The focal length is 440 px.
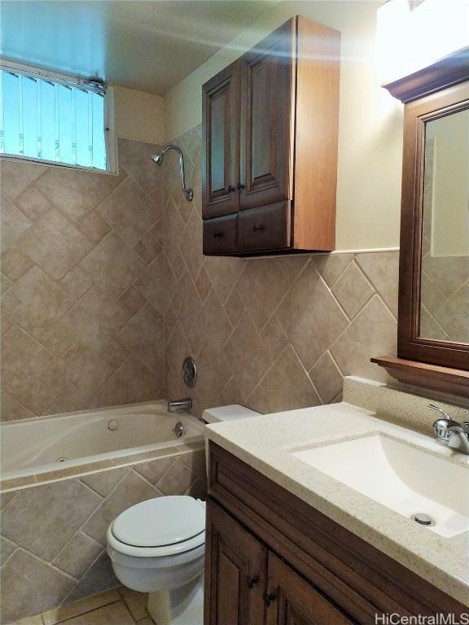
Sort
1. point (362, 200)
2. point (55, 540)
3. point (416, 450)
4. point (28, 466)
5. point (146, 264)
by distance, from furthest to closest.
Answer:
point (146, 264), point (28, 466), point (55, 540), point (362, 200), point (416, 450)

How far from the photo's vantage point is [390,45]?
4.26 feet

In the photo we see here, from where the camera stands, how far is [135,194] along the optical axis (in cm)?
295

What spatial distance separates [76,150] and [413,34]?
2.18 metres

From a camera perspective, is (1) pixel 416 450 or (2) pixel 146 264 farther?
(2) pixel 146 264

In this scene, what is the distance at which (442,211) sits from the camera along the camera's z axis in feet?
4.05

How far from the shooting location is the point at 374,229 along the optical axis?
148 centimetres

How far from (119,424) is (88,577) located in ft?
3.38

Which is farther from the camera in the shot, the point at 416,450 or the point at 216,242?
the point at 216,242

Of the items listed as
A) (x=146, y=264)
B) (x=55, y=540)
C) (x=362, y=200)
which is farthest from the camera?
(x=146, y=264)

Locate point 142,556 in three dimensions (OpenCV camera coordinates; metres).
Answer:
(-0.31, 0.84, 1.51)

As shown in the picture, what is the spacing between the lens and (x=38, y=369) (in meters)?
2.69

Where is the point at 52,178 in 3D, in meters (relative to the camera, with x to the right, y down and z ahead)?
(-1.10, -0.81, 2.67)

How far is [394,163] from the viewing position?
140 cm

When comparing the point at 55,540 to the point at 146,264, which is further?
the point at 146,264

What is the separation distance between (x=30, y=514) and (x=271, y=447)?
1264 millimetres

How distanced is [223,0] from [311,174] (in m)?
0.99

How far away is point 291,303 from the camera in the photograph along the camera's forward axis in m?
1.85

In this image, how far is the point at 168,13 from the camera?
6.59ft

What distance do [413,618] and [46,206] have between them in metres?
2.68

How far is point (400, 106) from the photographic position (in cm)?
137

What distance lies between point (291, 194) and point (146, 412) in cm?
195

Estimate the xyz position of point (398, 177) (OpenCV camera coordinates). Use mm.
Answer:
(518, -425, 1389)
